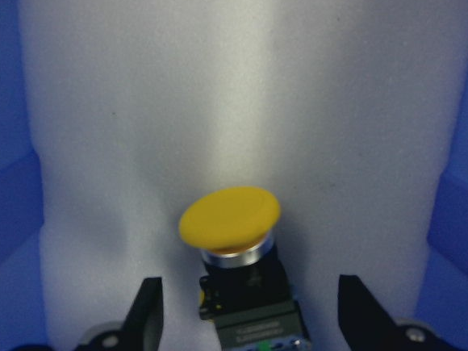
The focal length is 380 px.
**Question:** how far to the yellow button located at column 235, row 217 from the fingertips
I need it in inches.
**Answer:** about 1.5 in

